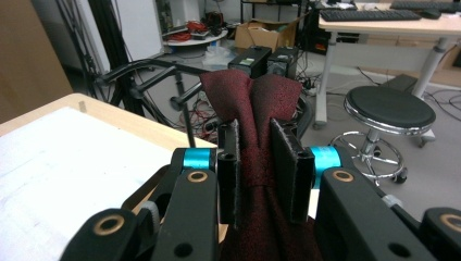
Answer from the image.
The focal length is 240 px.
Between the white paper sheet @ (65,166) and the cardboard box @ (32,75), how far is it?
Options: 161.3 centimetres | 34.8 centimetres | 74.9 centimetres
161.3 centimetres
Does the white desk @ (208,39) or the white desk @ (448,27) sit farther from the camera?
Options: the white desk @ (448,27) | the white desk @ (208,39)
the white desk @ (208,39)
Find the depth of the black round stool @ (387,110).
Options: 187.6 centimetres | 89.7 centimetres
89.7 centimetres
